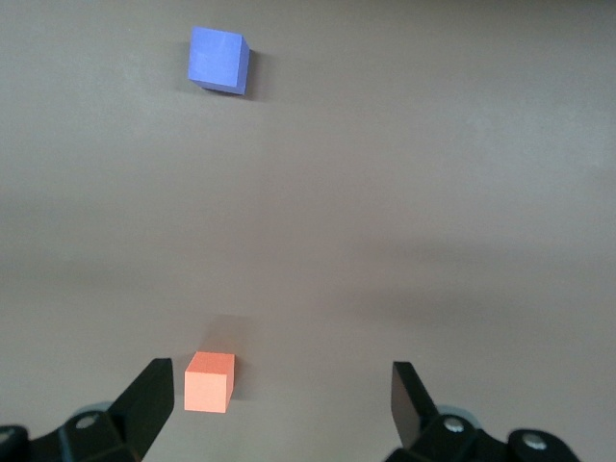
| pixel of the purple block | (218, 60) |
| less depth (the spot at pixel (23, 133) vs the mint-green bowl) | Not in frame |
| Euclidean the orange block near (208, 381)–the spot at pixel (260, 284) | 157 mm |
